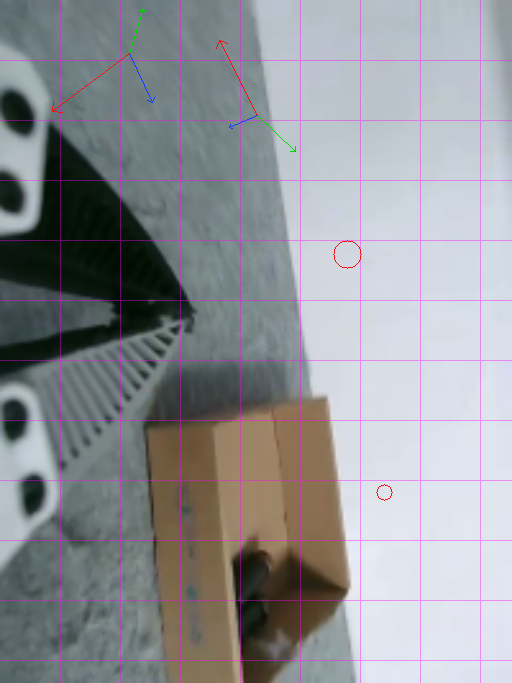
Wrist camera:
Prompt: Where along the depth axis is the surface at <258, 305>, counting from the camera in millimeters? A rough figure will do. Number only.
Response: 411

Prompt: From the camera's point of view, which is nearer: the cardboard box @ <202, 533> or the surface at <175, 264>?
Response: cardboard box @ <202, 533>

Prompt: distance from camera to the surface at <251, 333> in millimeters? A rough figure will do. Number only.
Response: 395

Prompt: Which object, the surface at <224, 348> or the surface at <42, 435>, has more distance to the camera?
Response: surface at <224, 348>

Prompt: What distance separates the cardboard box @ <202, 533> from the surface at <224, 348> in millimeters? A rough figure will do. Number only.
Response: 142

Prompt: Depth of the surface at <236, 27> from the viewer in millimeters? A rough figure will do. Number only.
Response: 443

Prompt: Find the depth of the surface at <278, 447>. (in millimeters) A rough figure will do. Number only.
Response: 400

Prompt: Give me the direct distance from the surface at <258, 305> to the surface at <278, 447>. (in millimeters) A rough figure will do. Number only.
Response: 121

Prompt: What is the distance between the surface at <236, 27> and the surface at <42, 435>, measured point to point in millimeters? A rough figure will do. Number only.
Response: 479

